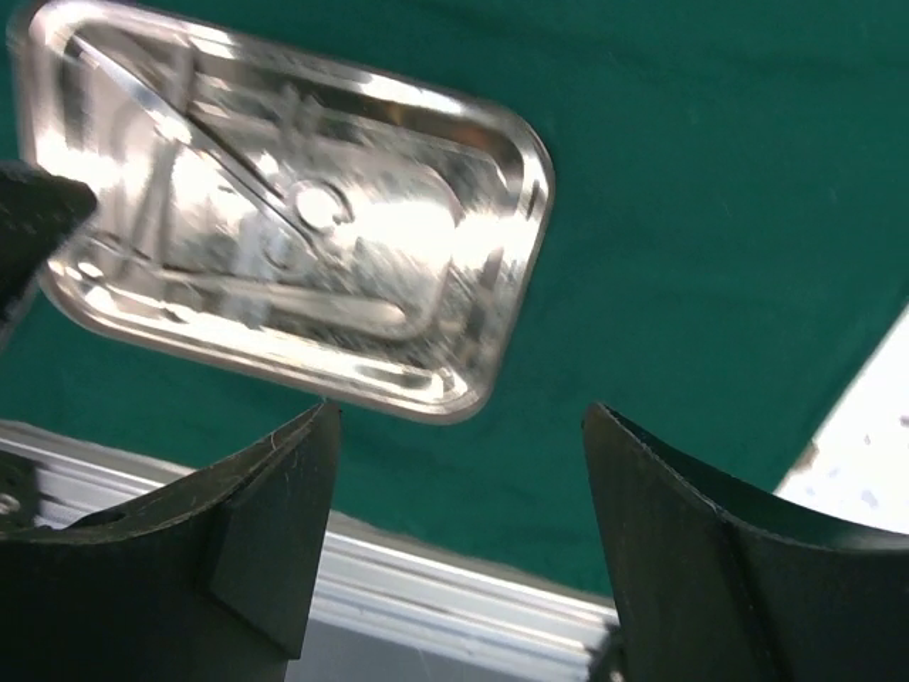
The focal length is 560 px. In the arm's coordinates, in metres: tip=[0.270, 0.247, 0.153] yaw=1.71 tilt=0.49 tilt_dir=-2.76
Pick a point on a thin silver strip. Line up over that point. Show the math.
Thin silver strip: pixel (389, 588)
Spot straight below the gripper: (498, 277)
Gap right in the picture ~ -0.071 m
Gap up in the picture ~ -0.232 m
Picture right, in the arm's axes = (cos(yaw), sin(yaw)) = (cos(1.71), sin(1.71)) = (-0.139, 0.990)
Picture up, in the arm's axes = (-sin(yaw), cos(yaw)) = (-0.990, -0.139)
Move = gap right * picture right + gap up * picture up = -0.071 * (-0.139, 0.990) + (-0.232) * (-0.990, -0.139) = (0.240, -0.038) m
Goal = tip + move = (0.270, 0.247) + (0.240, -0.038) = (0.510, 0.209) m
Distance to move = sqrt(0.240**2 + (-0.038)**2) = 0.243 m
Lined up already (within 0.02 m)? 0.243 >= 0.02, so no
